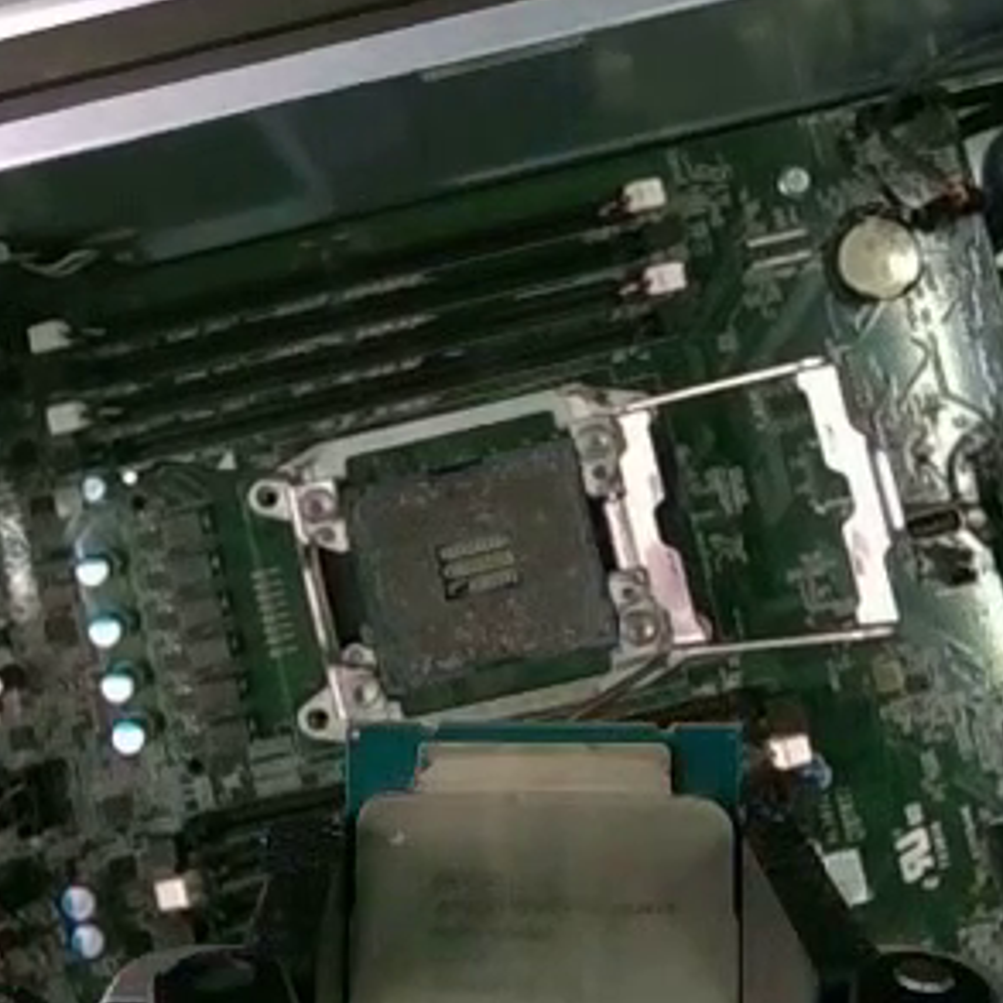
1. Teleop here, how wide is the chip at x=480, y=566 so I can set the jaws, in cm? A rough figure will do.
6
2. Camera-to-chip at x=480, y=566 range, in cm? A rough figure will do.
33
